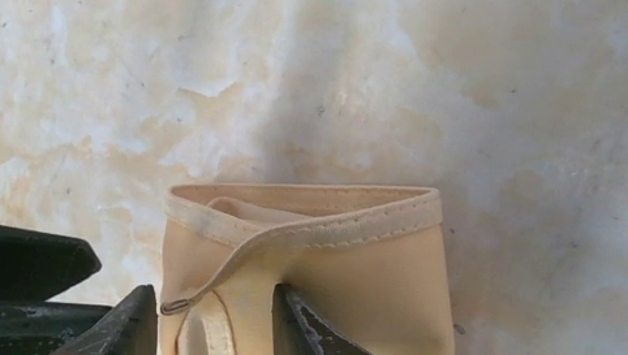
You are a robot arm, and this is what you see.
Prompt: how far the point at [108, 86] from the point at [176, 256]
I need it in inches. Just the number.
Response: 3.6

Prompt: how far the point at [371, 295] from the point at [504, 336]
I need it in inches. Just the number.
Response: 1.3

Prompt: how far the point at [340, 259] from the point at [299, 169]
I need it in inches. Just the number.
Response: 1.7

